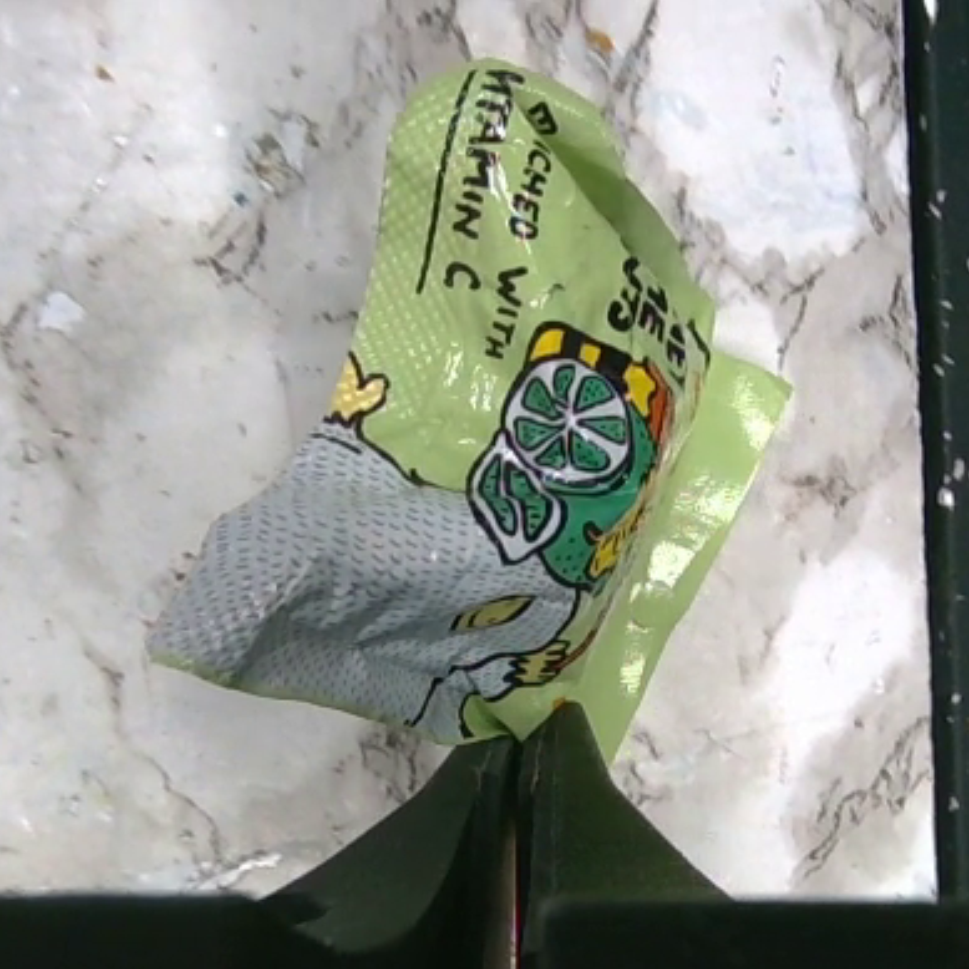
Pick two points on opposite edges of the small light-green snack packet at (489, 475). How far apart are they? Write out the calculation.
True size: about 7.0 cm
Edges: (374, 715), (631, 184)
Size in pixels = sqrt((631 - 374)^2 + (715 - 184)^2) = 590 px
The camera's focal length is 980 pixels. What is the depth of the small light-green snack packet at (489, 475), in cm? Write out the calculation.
Distance = focal length * true size / size in pixels = 980 * 7.0 / 590 = 11.6 cm
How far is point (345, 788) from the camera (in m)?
0.180
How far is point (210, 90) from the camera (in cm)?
15.2
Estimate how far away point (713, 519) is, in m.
0.165
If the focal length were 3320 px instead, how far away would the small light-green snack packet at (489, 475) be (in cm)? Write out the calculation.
Distance = focal length * true size / size in pixels = 3320 * 7.0 / 590 = 39.4 cm
